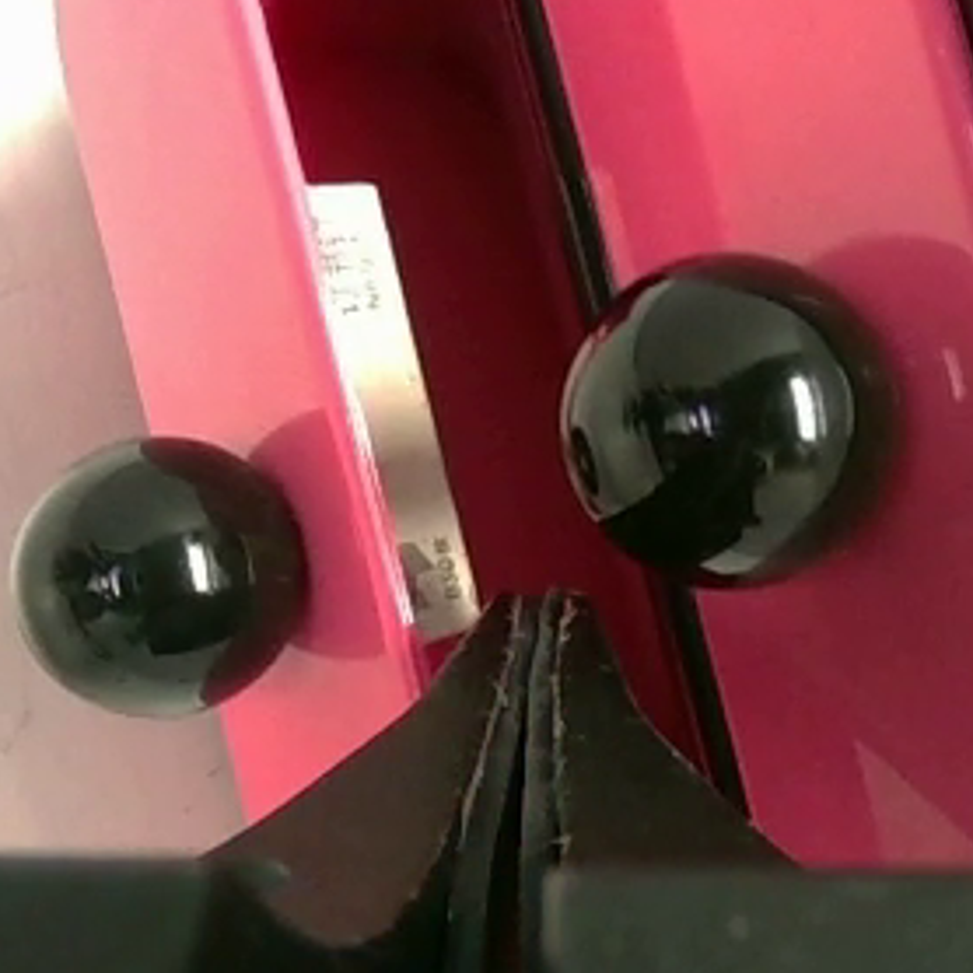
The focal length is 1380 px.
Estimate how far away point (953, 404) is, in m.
0.120
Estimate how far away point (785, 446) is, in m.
0.114
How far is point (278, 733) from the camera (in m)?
0.166
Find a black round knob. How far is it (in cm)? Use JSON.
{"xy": [159, 558], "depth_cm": 14.2}
